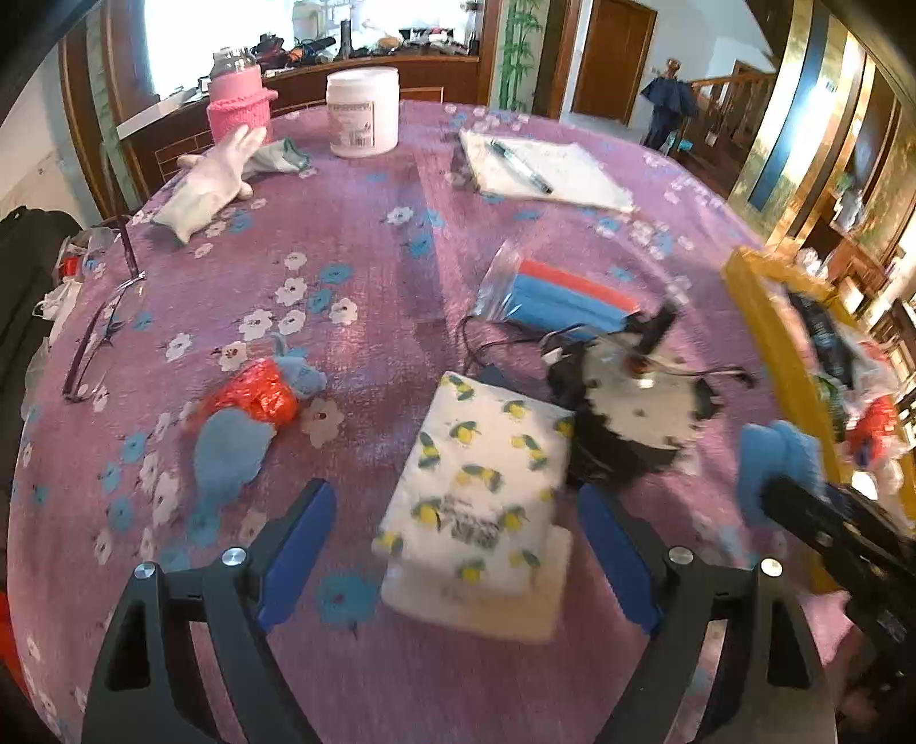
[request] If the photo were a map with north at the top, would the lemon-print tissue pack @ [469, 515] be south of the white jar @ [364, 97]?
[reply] yes
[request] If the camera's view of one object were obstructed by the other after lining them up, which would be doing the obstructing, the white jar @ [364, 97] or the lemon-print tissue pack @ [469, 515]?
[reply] the lemon-print tissue pack
